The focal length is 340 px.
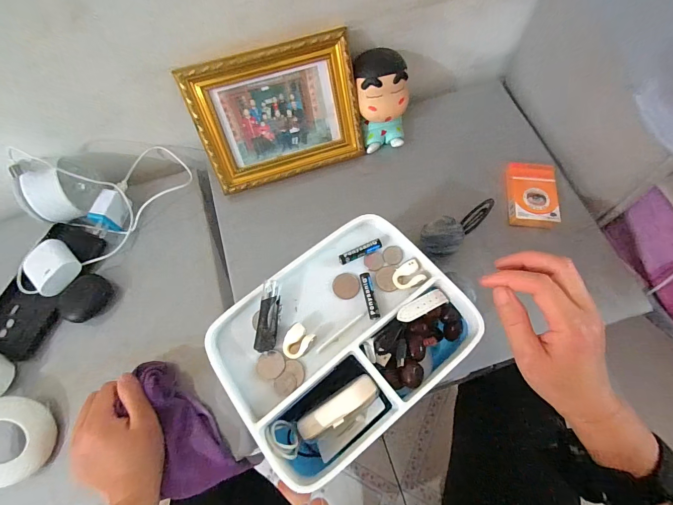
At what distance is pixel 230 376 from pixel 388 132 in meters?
0.369

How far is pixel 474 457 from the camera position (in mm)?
519

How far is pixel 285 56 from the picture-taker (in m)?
0.397

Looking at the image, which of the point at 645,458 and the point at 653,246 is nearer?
the point at 645,458

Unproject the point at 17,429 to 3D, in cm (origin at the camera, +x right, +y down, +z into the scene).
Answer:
(-33.5, 18.6, 35.5)

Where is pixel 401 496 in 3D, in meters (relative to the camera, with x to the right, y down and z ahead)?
(0.135, 0.507, 0.701)

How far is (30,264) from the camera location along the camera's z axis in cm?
40.7

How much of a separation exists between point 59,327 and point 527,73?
28.11 inches

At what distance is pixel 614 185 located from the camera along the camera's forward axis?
0.422 m

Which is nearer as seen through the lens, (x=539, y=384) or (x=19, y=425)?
(x=539, y=384)

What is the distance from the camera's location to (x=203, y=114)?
1.337ft

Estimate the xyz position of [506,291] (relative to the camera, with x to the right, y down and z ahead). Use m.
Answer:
(0.140, 0.032, 0.278)

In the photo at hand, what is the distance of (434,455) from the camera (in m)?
0.728

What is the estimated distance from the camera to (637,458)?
0.828 feet

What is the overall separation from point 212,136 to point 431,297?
32.8cm

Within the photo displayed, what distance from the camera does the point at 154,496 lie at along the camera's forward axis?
1.051 ft

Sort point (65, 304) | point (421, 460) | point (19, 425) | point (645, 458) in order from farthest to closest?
point (421, 460), point (65, 304), point (19, 425), point (645, 458)

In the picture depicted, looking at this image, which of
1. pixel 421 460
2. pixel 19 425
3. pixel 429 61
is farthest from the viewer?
pixel 421 460

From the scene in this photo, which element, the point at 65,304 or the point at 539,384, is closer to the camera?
the point at 539,384

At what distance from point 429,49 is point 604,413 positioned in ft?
1.555

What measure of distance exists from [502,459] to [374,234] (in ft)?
1.405

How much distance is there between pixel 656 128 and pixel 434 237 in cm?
24.9

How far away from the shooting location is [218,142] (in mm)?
429
